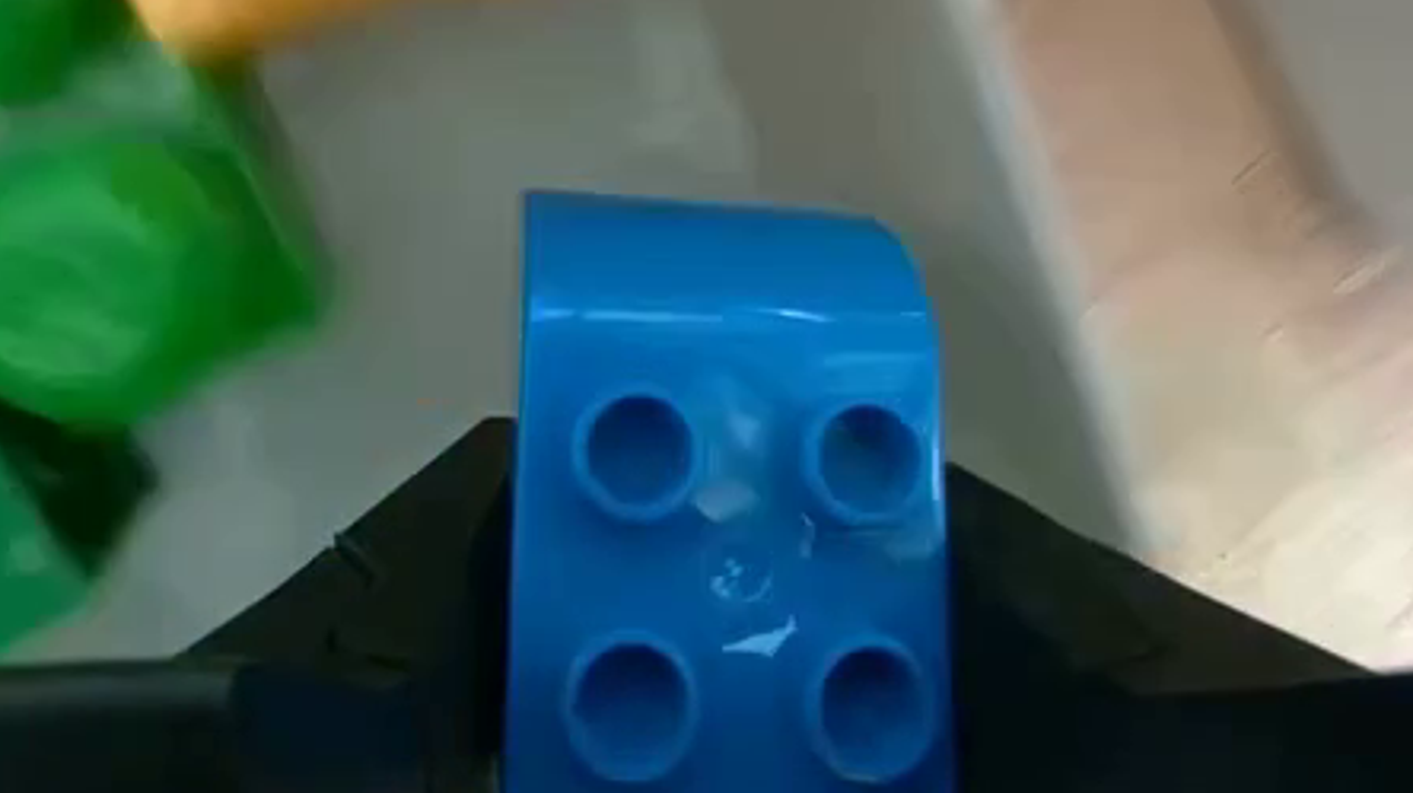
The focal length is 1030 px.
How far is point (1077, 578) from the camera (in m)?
0.07
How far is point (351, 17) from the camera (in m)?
0.13
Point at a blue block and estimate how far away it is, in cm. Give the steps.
Location: (730, 654)
Edges: (514, 500), (940, 511)
Apparent size = √((940 - 514)² + (511 - 500)²) = 426 px
True size ≈ 3.2 cm
Depth = focal length · true size / apparent size = 1030 · 3.2 / 426 = 7.7 cm
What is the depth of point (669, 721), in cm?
7.2
